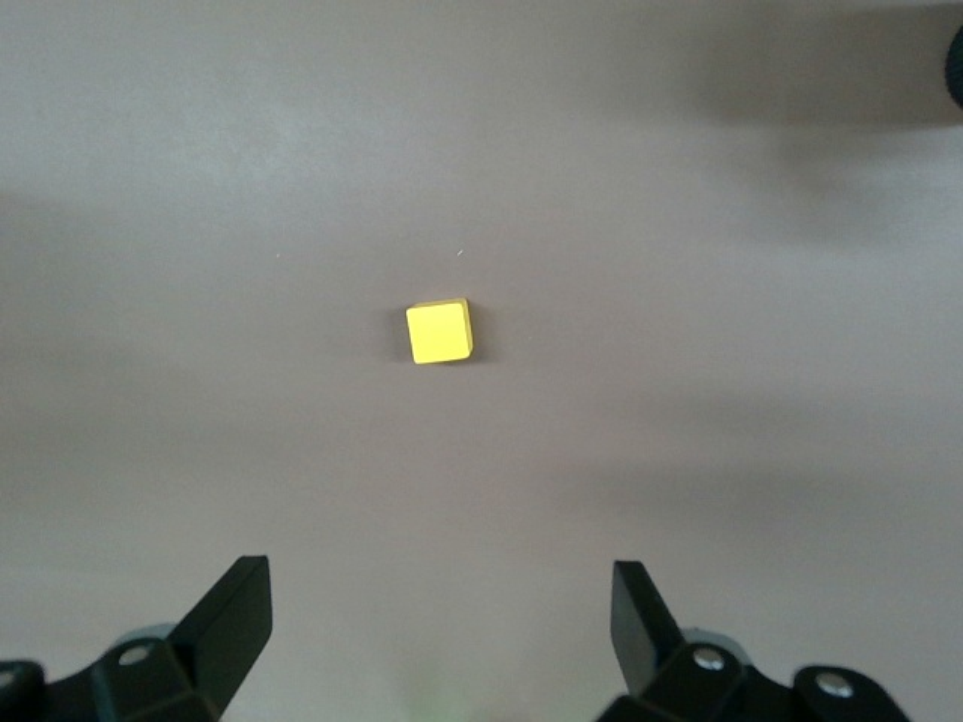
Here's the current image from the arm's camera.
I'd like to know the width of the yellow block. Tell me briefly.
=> Width-wise, the yellow block comes in at 54mm.
